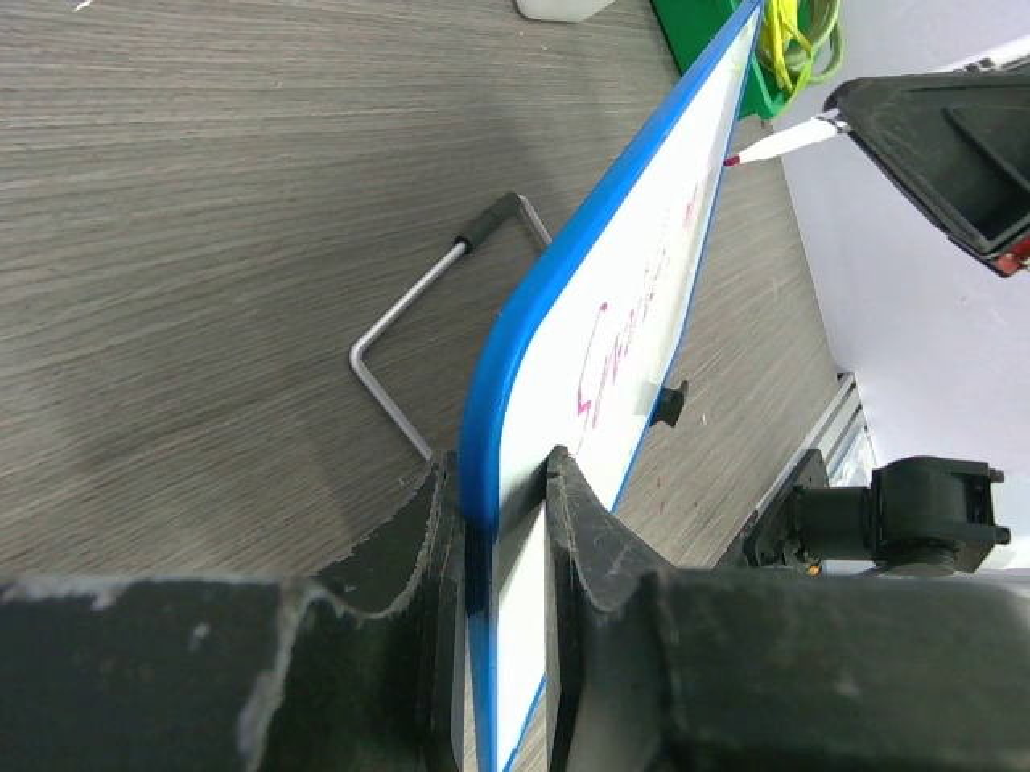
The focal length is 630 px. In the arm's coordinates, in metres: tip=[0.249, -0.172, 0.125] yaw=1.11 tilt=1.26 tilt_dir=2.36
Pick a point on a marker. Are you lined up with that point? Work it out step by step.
Marker: at (828, 124)
Where the gripper would land if it went straight down: (278, 496)
Offset right in the image ≈ 0.133 m
Offset up in the image ≈ 0.141 m
Image right, in the arm's axes = (cos(yaw), sin(yaw)) = (cos(1.11), sin(1.11)) = (0.445, 0.896)
Image up, in the arm's axes = (-sin(yaw), cos(yaw)) = (-0.896, 0.445)
Move = offset right * image right + offset up * image up = 0.133 * (0.445, 0.896) + 0.141 * (-0.896, 0.445) = (-0.067, 0.182) m
Target = tip + move = (0.249, -0.172) + (-0.067, 0.182) = (0.182, 0.010) m
Distance to move = sqrt((-0.067)^2 + 0.182^2) = 0.194 m
Lined up (within 0.02 m)? 0.194 >= 0.02, so no
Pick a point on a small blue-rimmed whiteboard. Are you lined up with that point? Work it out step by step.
Small blue-rimmed whiteboard: at (585, 338)
Where the gripper would land if it went straight down: (278, 496)
Offset right in the image ≈ 0.005 m
Offset up in the image ≈ 0.027 m
Image right, in the arm's axes = (cos(yaw), sin(yaw)) = (cos(1.11), sin(1.11)) = (0.445, 0.896)
Image up, in the arm's axes = (-sin(yaw), cos(yaw)) = (-0.896, 0.445)
Move = offset right * image right + offset up * image up = 0.005 * (0.445, 0.896) + 0.027 * (-0.896, 0.445) = (-0.022, 0.016) m
Target = tip + move = (0.249, -0.172) + (-0.022, 0.016) = (0.227, -0.156) m
Distance to move = sqrt((-0.022)^2 + 0.016^2) = 0.027 m
Lined up (within 0.02 m)? 0.027 >= 0.02, so no
